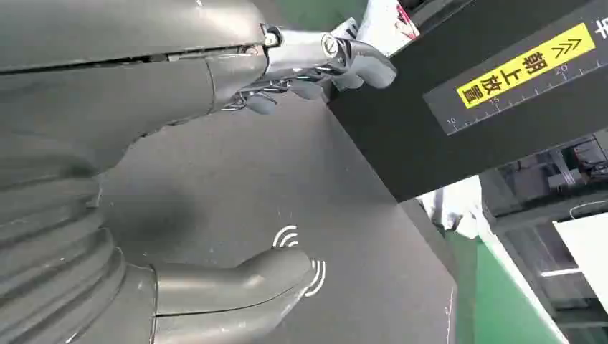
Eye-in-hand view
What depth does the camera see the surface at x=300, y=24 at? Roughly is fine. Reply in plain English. The surface at x=300, y=24 sits 15 inches from the camera.
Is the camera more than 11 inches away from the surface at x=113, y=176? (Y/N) N
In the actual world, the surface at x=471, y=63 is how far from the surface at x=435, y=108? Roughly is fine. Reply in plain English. The surface at x=471, y=63 and the surface at x=435, y=108 sit about 2 inches from each other.
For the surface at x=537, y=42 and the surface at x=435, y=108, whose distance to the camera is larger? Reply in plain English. As for the surface at x=537, y=42 and the surface at x=435, y=108, the farther away is the surface at x=435, y=108.
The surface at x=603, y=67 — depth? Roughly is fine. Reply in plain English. The distance between the lens and the surface at x=603, y=67 is 8 inches.
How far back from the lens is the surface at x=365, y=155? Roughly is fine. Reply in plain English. Seen from the camera, the surface at x=365, y=155 lies at a depth of 13 inches.
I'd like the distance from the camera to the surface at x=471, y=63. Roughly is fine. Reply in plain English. Looking through the camera, the surface at x=471, y=63 is about 10 inches away.
